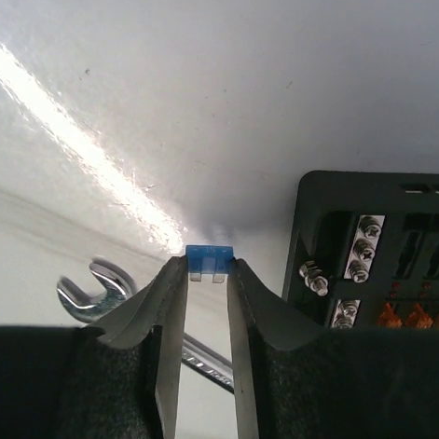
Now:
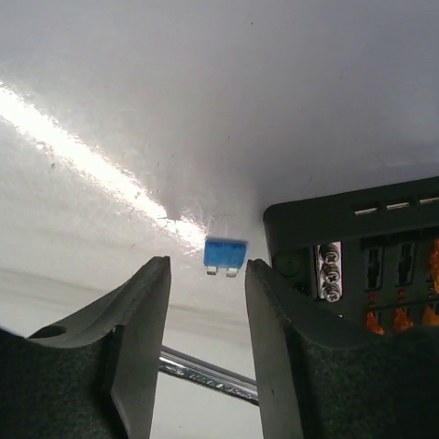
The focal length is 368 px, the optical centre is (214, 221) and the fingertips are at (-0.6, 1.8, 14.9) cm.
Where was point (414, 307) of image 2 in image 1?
[432, 304]
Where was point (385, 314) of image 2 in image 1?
[402, 307]
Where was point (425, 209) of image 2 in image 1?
out of view
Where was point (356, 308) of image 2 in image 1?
[376, 295]
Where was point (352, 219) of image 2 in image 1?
[403, 194]
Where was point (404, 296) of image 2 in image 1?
[427, 291]
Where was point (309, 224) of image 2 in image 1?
[356, 192]
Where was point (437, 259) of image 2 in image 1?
out of view
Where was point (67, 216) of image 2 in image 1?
[85, 137]
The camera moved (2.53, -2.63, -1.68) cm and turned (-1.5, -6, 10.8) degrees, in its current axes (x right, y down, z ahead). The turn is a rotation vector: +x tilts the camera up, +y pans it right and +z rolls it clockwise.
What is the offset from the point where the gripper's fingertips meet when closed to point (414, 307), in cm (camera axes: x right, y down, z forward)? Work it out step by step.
Match in image 1: (432, 304)
Lens distortion: small
Without the rotation = (432, 304) rotated by (1.5, 6, -10.8) degrees = (498, 251)
Shift in x = 498 - 414 = 84 px
Pixels from centre = 498 - 214 = 284 px
Depth = (focal length * move right - pixels from centre * move ahead) / shift = (368 * 2.53 - 284 * (-1.68)) / 84 = (931.04 - (-477.12)) / 84 = 1408.16 / 84 = 16.8 cm
Right of the camera = (x - centre x) * depth / focal length = (414 - 214) * 16.8 / 368 = 9.1 cm
Down from the camera = (y - centre y) * depth / focal length = (307 - 221) * 16.8 / 368 = 3.9 cm
Offset = (right, down, depth) - fingertips = (9.1, 3.9, 16.8) - (-0.6, 1.8, 14.9) = (9.7, 2.1, 1.9) cm
Would the fingertips close on that exact spot? no
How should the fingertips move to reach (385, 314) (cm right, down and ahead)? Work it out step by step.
Match in image 1: (402, 307)
Lens distortion: small
Without the rotation = (402, 307) rotated by (1.5, 6, -10.8) degrees = (465, 260)
Shift in x = 465 - 385 = 80 px
Pixels from centre = 465 - 214 = 251 px
Depth = (focal length * move right - pixels from centre * move ahead) / shift = (368 * 2.53 - 251 * (-1.68)) / 80 = (931.04 - (-421.68)) / 80 = 1352.72 / 80 = 16.9 cm
Right of the camera = (x - centre x) * depth / focal length = (385 - 214) * 16.9 / 368 = 7.9 cm
Down from the camera = (y - centre y) * depth / focal length = (314 - 221) * 16.9 / 368 = 4.3 cm
Offset = (right, down, depth) - fingertips = (7.9, 4.3, 16.9) - (-0.6, 1.8, 14.9) = (8.5, 2.5, 2.0) cm
Would the fingertips close on that exact spot? no
